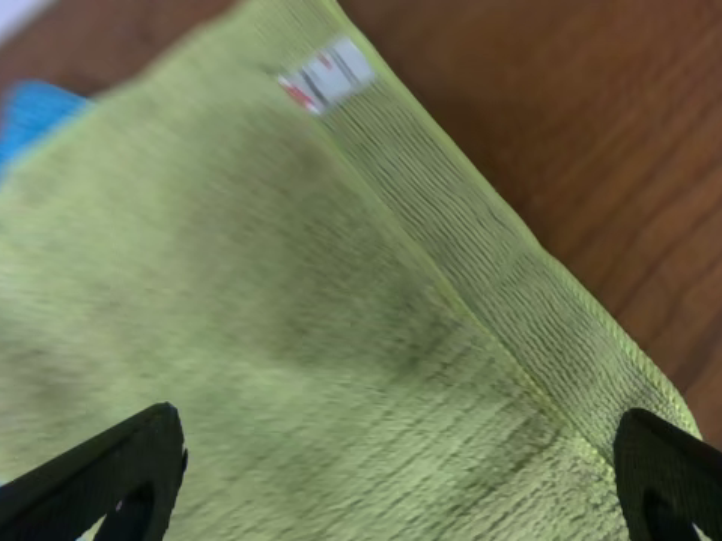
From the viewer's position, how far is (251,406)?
0.527ft

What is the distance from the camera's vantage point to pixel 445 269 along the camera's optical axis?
0.147m

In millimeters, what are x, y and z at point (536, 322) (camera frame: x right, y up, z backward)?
(52, -15, -142)

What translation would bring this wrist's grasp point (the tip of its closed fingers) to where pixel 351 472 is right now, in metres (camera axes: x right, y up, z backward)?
(-0.009, -0.027, -0.054)

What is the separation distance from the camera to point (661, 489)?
0.073 meters

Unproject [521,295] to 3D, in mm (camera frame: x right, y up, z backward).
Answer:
(49, -8, -145)

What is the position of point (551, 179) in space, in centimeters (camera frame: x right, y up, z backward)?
(6.7, 3.2, -16.6)

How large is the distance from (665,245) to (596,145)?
0.042 m

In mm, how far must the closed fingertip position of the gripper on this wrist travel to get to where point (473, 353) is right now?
53

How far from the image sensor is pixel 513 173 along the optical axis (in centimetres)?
16.9

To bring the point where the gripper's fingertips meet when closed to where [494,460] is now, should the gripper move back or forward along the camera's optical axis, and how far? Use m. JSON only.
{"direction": "forward", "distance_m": 0.043}

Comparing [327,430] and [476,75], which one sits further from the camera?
[476,75]

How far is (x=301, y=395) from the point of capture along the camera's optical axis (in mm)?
156

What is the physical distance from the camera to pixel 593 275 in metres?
0.156

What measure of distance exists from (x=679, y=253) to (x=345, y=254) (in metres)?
0.108

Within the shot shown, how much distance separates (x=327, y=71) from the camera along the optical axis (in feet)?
0.592

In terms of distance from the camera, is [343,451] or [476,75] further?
[476,75]

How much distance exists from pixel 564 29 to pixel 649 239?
8.6 centimetres

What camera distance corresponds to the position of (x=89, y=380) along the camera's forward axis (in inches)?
6.70

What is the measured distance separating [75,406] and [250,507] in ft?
0.223

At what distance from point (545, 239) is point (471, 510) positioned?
8.9 centimetres

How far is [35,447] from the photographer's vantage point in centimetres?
16.4

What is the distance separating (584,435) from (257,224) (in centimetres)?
11.8

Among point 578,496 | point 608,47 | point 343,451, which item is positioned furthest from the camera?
point 608,47

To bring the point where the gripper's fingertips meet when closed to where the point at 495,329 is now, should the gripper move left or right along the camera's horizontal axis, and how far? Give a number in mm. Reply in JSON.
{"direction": "right", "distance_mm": 33}

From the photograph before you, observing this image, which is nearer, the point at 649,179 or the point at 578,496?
the point at 578,496

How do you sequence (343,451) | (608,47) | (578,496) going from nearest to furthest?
(578,496), (343,451), (608,47)
